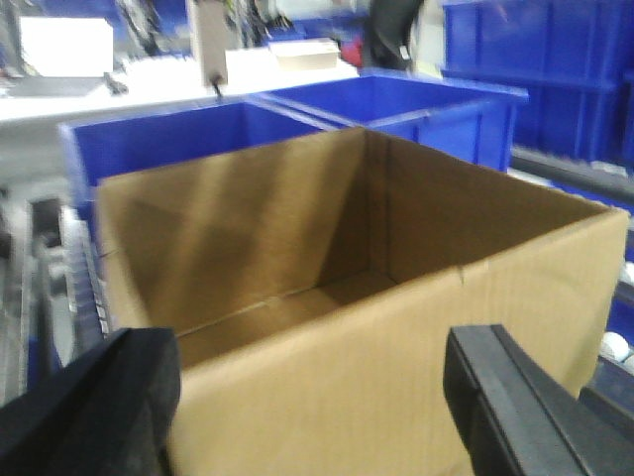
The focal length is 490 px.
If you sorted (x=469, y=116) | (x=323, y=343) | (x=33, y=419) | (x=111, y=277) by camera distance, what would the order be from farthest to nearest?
(x=469, y=116), (x=111, y=277), (x=323, y=343), (x=33, y=419)

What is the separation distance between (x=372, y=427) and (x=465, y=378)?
0.603ft

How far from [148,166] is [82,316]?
0.420 metres

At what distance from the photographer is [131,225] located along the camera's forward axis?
1.585ft

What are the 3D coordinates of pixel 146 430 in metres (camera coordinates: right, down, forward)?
(-0.028, 0.037, 0.086)

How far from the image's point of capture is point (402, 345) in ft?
0.822

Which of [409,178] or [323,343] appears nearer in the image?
[323,343]

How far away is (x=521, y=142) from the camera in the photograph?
0.980m

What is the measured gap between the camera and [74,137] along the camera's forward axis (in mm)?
807

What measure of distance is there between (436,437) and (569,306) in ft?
0.400

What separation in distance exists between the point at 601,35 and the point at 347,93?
494 millimetres

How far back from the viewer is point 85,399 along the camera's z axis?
0.283ft

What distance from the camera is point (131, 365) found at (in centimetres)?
9.6

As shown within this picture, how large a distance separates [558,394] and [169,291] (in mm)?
488

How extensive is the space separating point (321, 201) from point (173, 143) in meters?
0.428

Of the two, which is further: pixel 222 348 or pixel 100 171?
pixel 100 171

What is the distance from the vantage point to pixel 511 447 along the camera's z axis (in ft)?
0.234

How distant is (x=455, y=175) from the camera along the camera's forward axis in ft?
1.576

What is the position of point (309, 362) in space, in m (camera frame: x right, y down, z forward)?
(0.002, 0.065, 0.219)

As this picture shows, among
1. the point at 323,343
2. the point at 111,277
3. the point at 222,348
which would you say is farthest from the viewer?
the point at 222,348

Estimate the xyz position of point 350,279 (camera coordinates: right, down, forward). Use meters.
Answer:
(0.058, 0.082, 0.632)

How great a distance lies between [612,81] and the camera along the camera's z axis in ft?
2.701

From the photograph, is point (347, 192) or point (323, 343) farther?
point (347, 192)
